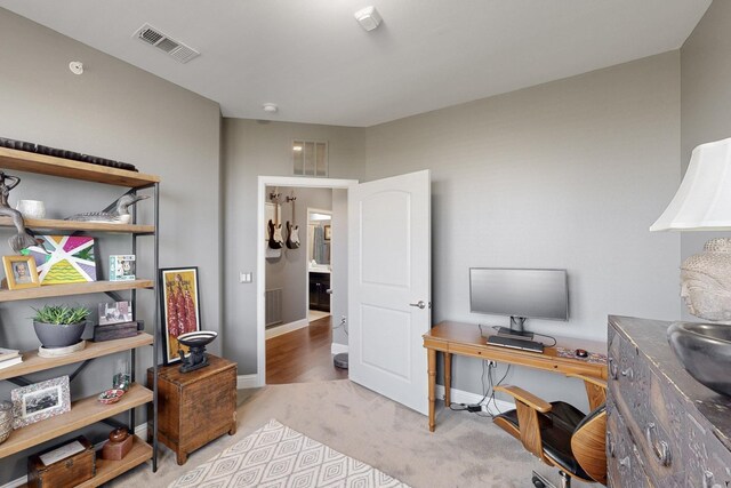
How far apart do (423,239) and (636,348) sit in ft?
6.09

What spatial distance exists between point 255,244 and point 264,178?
2.20 ft

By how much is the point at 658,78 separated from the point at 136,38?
3.43m

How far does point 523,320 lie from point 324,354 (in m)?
2.55

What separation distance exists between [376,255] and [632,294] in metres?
1.95

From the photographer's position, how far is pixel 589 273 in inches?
90.8

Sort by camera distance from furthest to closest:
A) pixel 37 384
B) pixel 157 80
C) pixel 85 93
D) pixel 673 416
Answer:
pixel 157 80, pixel 85 93, pixel 37 384, pixel 673 416

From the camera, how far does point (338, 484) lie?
6.11 ft

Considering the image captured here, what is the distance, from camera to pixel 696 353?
0.56m

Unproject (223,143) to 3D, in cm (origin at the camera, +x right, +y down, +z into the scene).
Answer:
(-141, -100, 311)

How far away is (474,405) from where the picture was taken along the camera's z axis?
8.94 feet

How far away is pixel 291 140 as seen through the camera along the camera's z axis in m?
3.29

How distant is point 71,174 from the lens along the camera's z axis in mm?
1854

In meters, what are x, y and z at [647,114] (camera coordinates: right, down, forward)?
(1.93, -0.89, 2.15)

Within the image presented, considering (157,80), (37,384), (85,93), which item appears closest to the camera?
(37,384)

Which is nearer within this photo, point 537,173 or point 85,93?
point 85,93

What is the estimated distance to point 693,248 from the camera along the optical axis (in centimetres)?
183

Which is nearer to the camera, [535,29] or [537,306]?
[535,29]

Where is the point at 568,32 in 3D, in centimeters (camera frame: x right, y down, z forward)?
(123, -129, 190)

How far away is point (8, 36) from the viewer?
5.71ft

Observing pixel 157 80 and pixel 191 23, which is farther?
pixel 157 80

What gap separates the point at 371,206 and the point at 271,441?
2.10 m

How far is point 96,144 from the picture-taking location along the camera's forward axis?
209 cm
